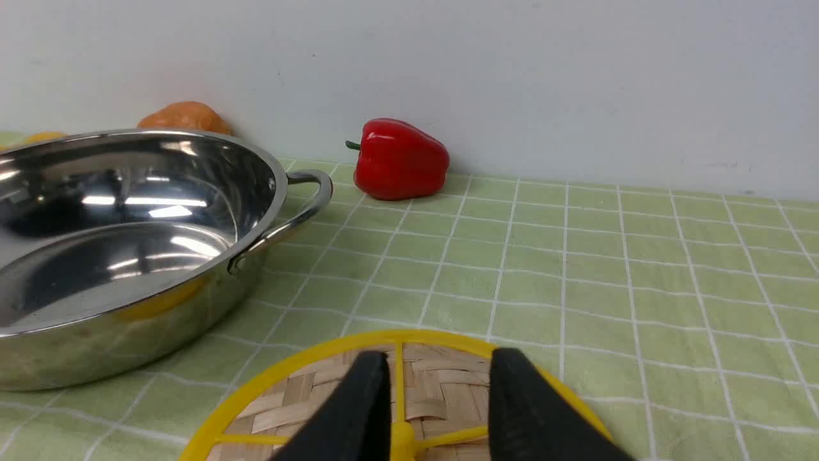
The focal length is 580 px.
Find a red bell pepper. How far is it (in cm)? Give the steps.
Position in the image: (402, 165)
Opposite edges: (357, 159), (448, 159)
Size in the image = 448 - 357 = 91 px
Physical size ~ 8.3 cm
Distance from the camera = focal length * physical size / size in the image = 580 * 8.3 / 91 = 52.9 cm
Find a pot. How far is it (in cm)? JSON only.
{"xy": [141, 209], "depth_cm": 48.7}
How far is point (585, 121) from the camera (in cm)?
52.5
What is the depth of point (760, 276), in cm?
41.6
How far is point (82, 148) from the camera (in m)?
0.473
